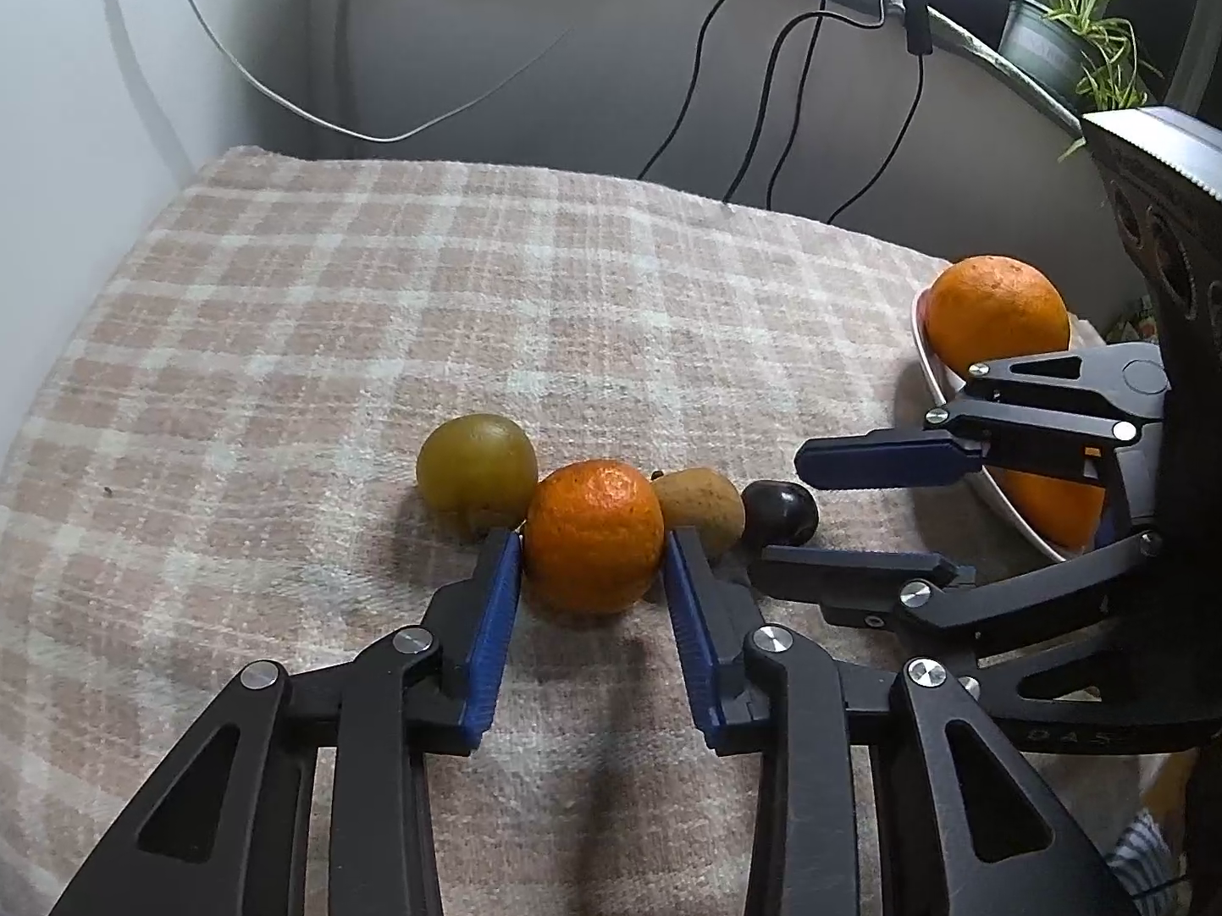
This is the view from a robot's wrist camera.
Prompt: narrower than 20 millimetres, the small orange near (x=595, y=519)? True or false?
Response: false

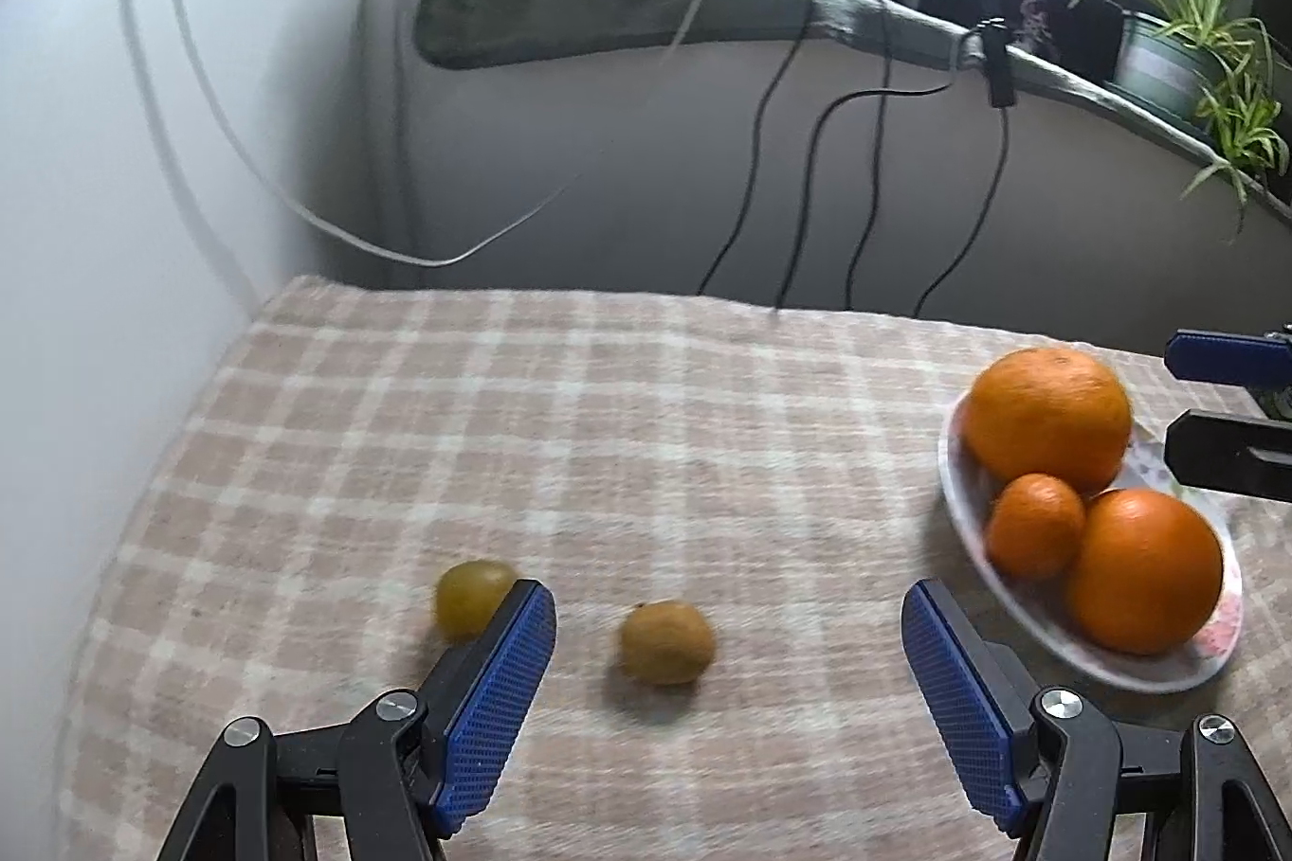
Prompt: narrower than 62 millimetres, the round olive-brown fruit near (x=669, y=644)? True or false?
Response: true

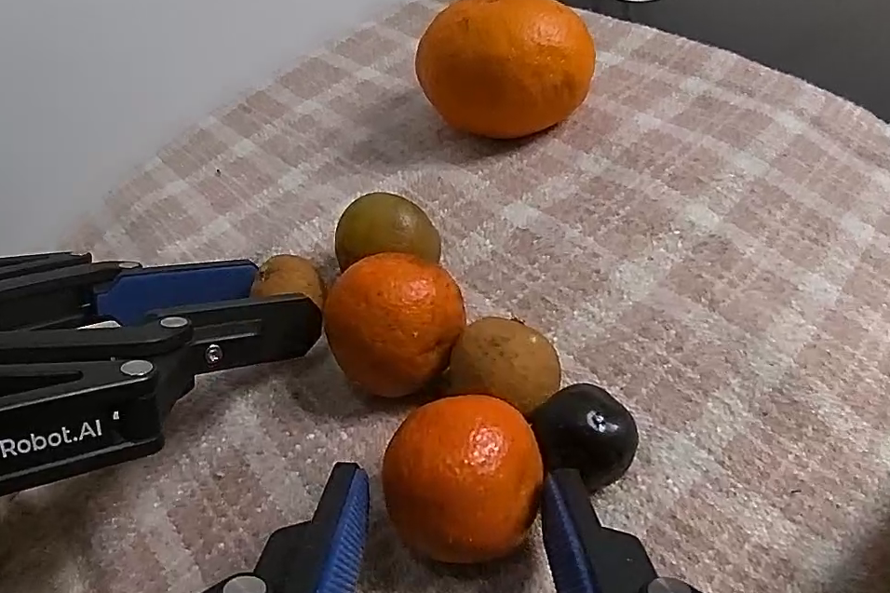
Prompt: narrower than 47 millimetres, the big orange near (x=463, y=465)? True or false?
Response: true

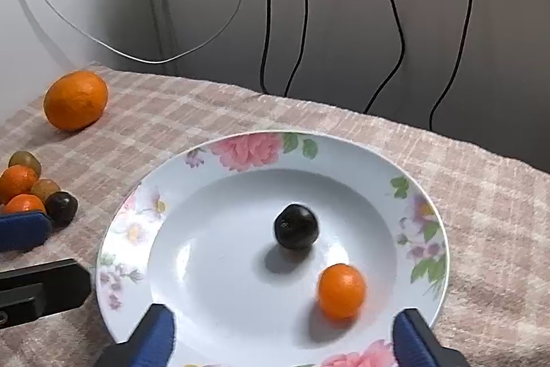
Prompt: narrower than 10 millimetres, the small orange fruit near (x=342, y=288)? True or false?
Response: false

